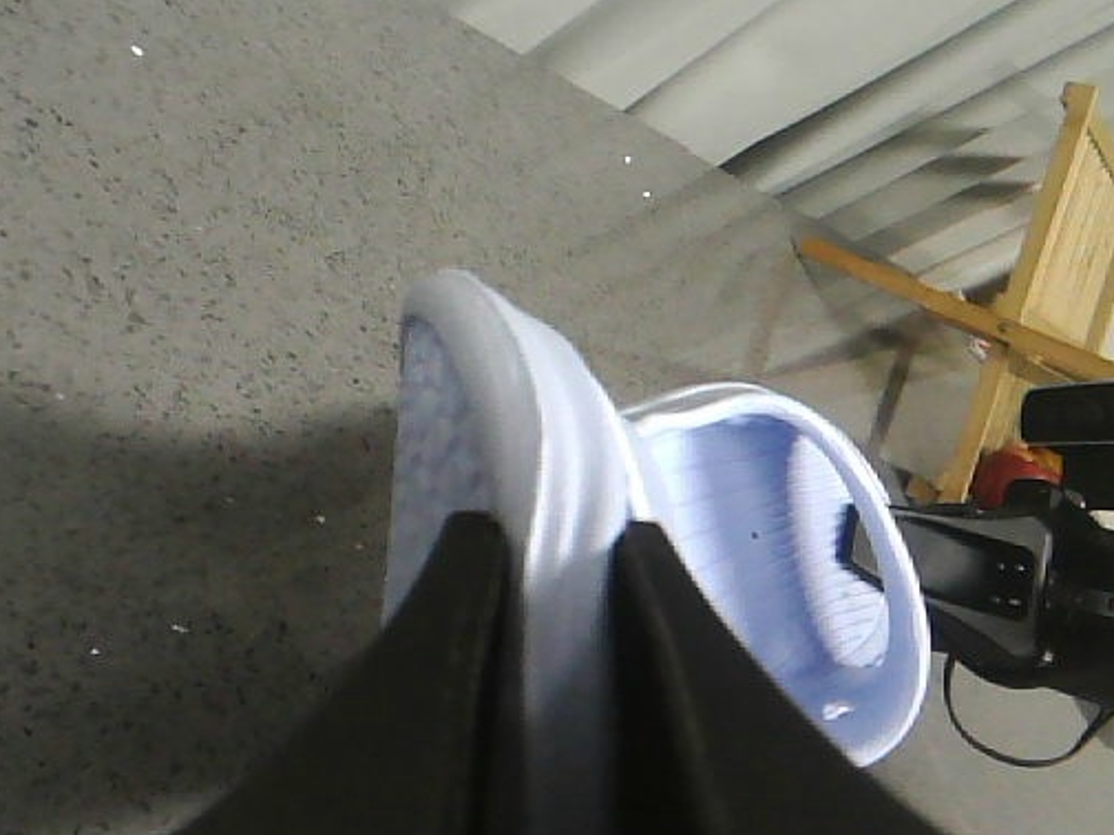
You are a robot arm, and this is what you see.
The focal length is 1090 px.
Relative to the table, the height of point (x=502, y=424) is eighteen centimetres.
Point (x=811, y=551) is fifteen centimetres above the table.
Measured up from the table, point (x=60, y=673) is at zero centimetres.
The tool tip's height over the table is nineteen centimetres.
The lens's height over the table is twenty-five centimetres.
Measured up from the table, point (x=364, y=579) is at zero centimetres.
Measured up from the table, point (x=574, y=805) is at nineteen centimetres.
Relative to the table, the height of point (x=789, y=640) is fifteen centimetres.
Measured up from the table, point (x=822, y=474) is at seventeen centimetres.
